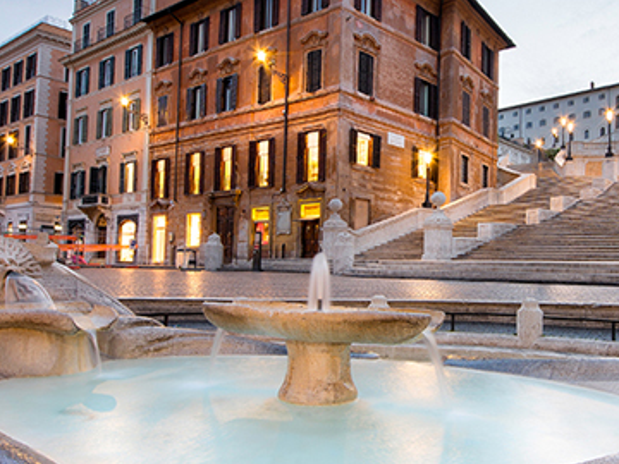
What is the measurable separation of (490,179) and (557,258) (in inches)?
707

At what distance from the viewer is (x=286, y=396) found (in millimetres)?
3544

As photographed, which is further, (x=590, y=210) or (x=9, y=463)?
(x=590, y=210)

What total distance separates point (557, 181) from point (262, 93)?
51.0 feet

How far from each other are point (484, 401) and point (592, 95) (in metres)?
87.8

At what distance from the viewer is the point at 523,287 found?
11155 millimetres

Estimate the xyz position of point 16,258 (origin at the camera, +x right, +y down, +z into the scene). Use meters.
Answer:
(-2.37, 0.22, 4.48)

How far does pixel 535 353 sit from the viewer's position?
505cm

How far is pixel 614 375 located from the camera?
3.98 meters

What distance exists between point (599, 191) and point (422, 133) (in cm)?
852

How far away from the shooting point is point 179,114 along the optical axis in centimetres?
2995

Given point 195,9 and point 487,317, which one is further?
point 195,9

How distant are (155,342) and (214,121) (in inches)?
972

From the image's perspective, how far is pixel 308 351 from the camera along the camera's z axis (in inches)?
138

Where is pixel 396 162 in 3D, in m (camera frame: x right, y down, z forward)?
(4.04, -3.22, 25.67)

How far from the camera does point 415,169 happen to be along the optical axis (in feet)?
87.3

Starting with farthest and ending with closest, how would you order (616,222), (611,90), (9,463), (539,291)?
(611,90) → (616,222) → (539,291) → (9,463)

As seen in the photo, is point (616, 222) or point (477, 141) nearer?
point (616, 222)

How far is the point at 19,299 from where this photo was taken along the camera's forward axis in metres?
4.21

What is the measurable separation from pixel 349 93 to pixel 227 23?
899 centimetres

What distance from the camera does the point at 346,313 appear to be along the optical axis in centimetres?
290

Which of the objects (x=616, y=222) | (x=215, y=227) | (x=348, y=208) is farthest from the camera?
(x=215, y=227)

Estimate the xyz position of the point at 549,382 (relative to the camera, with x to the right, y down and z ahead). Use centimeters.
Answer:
(181, 114, 411)
